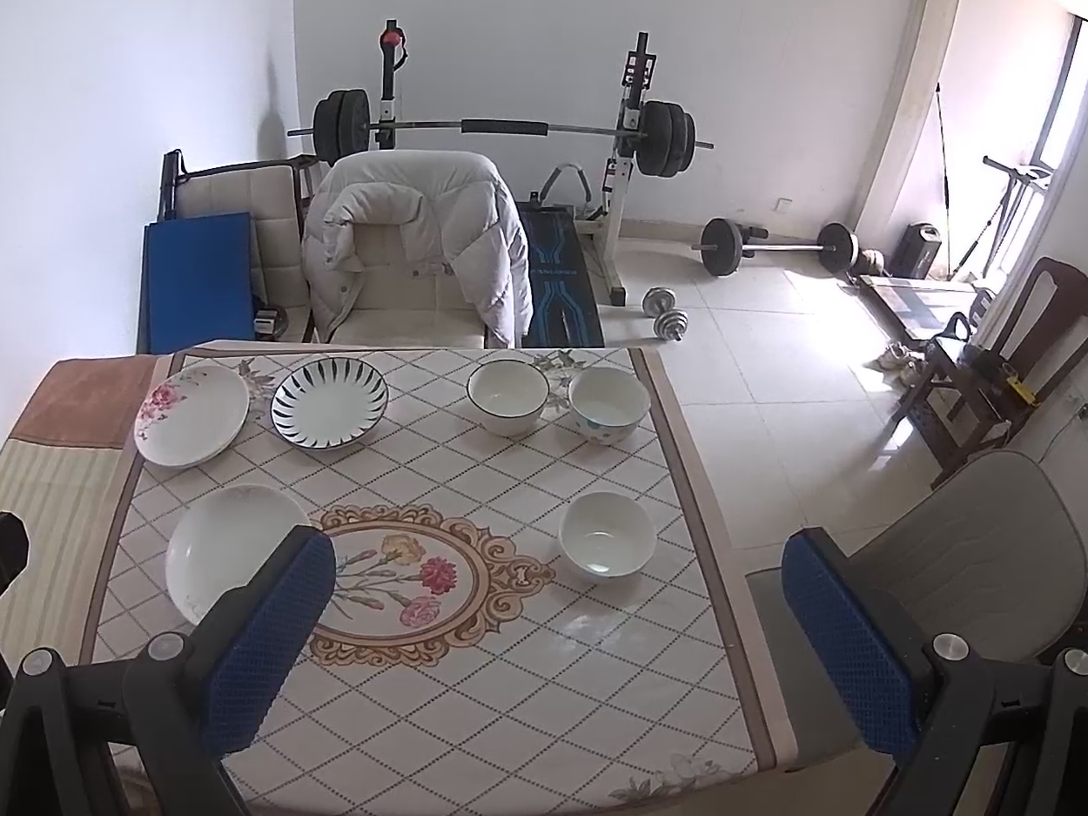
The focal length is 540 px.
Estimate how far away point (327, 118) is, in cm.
171.3
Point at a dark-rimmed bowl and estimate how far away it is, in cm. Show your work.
Position in the image: (508, 397)
Endpoints: (475, 410), (546, 379)
Span in pixels = sqrt((546 - 475)^2 + (410 - 379)^2) = 77 px
True span ≈ 11.3 cm
Distance from the camera = focal length * true span / span in pixels = 540 * 11.3 / 77 = 79.2 cm
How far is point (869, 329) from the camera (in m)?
2.42
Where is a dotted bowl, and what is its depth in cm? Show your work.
Position in the image: (608, 404)
Endpoints: (577, 373), (633, 429)
Span in pixels = sqrt((633 - 577)^2 + (429 - 373)^2) = 79 px
True span ≈ 11.6 cm
Distance from the camera = focal length * true span / span in pixels = 540 * 11.6 / 79 = 79.3 cm
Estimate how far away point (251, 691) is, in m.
0.07
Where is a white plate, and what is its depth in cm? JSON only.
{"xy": [237, 552], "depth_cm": 55.1}
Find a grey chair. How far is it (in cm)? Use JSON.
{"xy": [972, 535], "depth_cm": 71.2}
